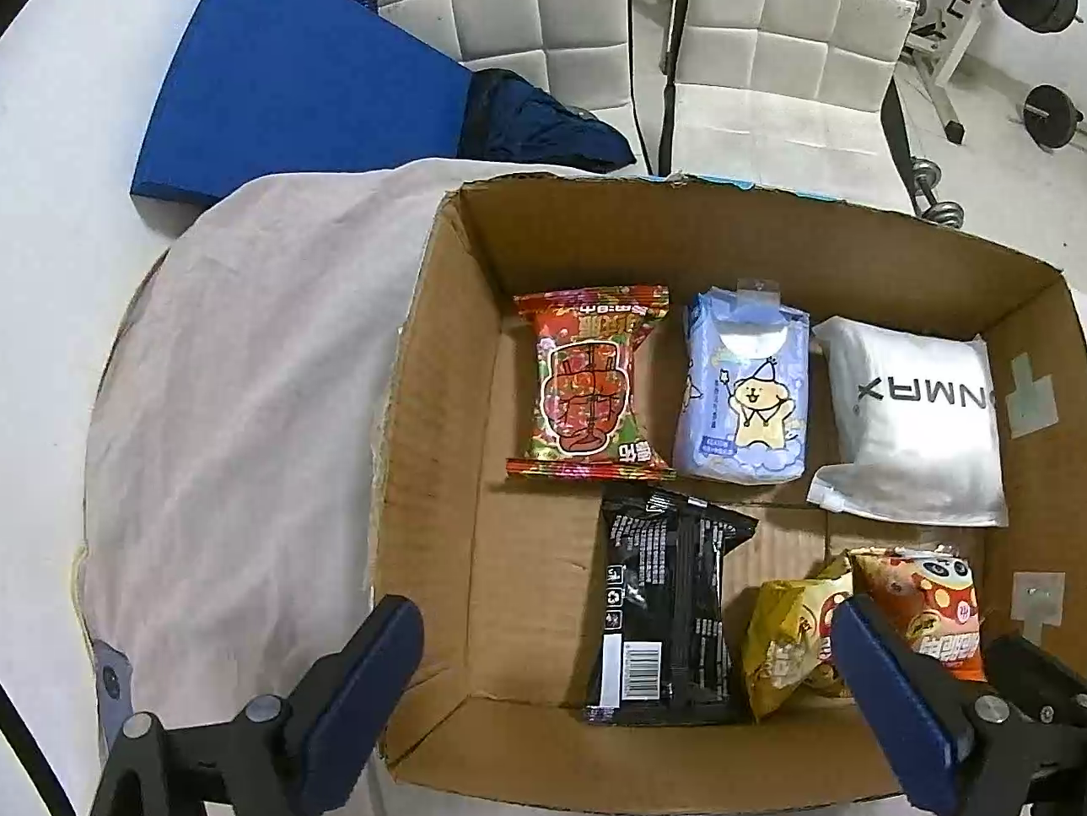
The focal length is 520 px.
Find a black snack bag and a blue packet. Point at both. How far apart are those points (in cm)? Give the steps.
Black snack bag: at (664, 667), depth ≈ 24.2 cm
Blue packet: at (745, 404), depth ≈ 26.7 cm
Offset across the image ≈ 13.8 cm
Depth offset = 26.7 - 24.2 = 2.5 cm
Total distance = √(offset across the image² + depth offset²) = √(13.8² + 2.5²) = 14.0 cm
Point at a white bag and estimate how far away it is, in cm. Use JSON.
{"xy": [913, 400], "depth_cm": 23.3}
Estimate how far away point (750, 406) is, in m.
0.267
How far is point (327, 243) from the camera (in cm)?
29.9
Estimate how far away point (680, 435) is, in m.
0.260
